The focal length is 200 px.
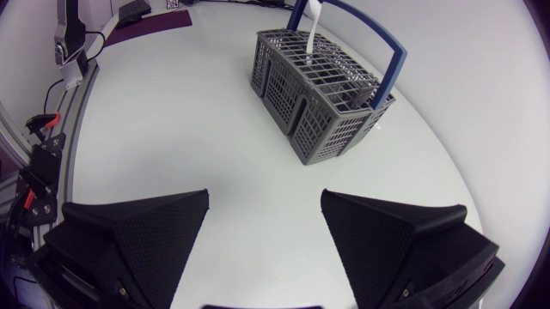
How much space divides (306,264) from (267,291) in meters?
0.060

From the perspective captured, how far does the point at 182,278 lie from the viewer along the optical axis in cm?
17.4

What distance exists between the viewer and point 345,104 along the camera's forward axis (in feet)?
0.701

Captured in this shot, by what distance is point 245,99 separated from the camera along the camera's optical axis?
0.366 m

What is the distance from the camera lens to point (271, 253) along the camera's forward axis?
21.4 centimetres

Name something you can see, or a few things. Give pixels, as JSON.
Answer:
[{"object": "thin white utensil", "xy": [313, 21]}]

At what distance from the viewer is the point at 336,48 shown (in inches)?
12.73

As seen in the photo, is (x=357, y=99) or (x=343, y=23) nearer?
(x=357, y=99)

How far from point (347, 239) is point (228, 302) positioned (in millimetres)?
187

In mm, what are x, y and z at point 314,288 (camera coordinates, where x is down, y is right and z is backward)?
(182, 60, -192)

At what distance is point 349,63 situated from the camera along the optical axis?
296mm

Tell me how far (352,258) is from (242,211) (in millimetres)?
188

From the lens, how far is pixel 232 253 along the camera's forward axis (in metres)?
0.206

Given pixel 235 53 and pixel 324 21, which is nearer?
pixel 235 53

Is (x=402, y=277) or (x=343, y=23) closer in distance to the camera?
(x=402, y=277)

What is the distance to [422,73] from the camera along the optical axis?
44.7cm

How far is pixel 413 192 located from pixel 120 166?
1.736 feet

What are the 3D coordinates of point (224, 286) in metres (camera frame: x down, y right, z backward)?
(0.165, -0.049, -0.180)
